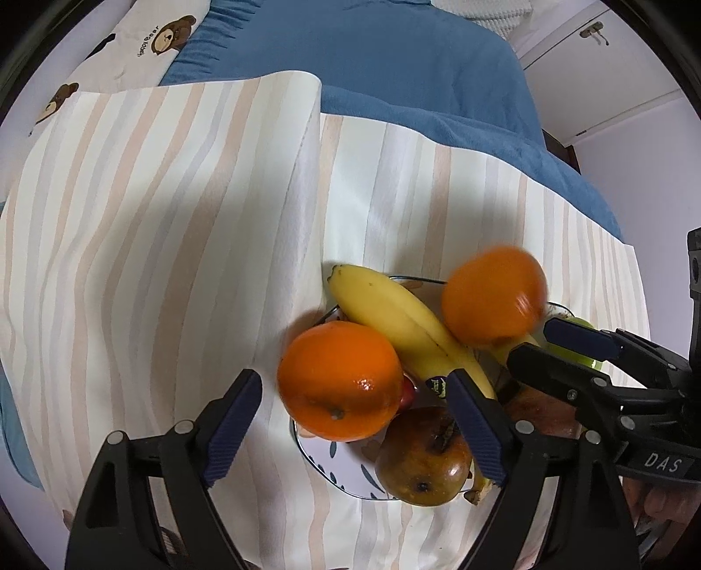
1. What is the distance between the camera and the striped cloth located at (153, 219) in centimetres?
14.8
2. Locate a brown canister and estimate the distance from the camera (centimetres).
brown canister not visible
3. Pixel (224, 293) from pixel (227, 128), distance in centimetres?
12.2
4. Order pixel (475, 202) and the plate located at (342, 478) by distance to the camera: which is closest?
plate located at (342, 478)
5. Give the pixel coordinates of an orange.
(342, 379)
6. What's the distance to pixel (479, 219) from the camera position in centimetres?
21.0
